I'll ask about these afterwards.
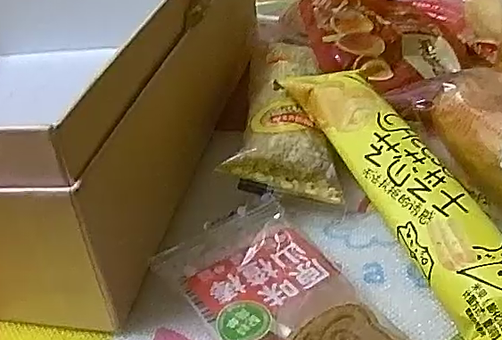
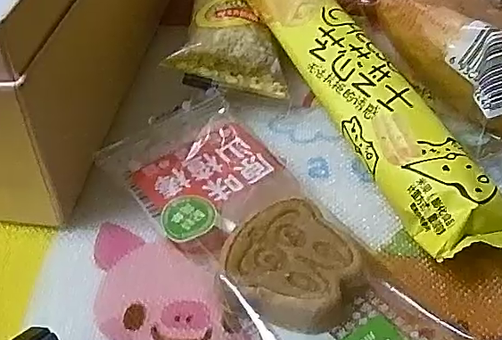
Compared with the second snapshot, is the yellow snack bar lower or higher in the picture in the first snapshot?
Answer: Lower.
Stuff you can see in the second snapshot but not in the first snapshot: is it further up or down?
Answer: Down.
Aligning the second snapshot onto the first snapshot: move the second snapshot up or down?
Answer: Down.
